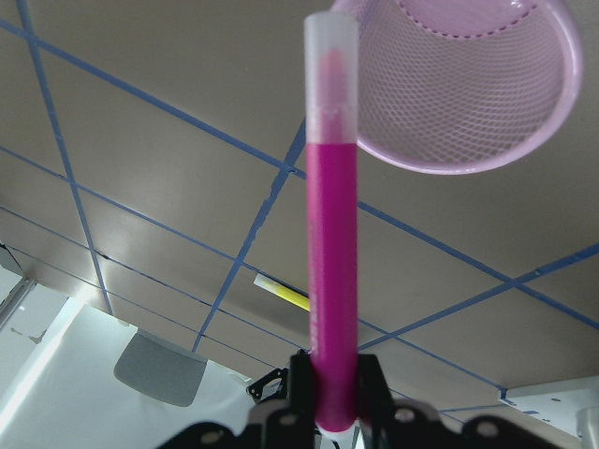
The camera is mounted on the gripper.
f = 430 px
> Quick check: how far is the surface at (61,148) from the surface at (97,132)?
85 mm.
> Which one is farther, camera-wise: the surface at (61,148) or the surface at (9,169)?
The surface at (9,169).
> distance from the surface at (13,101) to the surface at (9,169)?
188 mm.
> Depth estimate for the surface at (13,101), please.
442 mm.
